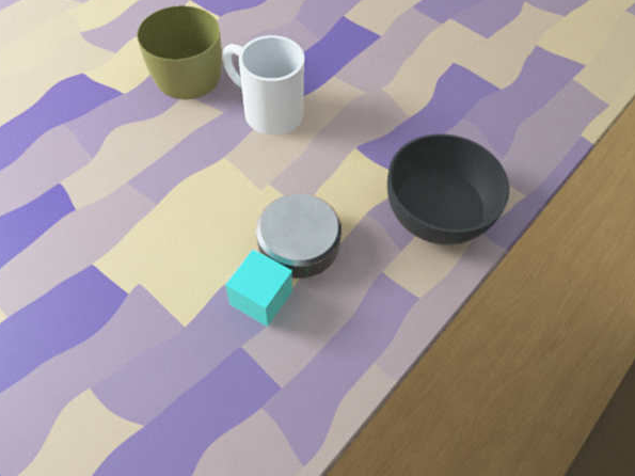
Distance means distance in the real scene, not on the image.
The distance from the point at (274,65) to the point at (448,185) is 0.24 metres.
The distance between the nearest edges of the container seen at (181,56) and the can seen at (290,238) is 0.19 metres.
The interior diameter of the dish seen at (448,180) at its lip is 0.12 metres.
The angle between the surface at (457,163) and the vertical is 24 degrees.
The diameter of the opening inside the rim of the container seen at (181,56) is 0.09 metres.
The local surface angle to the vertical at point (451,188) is 90 degrees.
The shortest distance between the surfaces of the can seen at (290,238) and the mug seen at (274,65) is 0.11 metres.
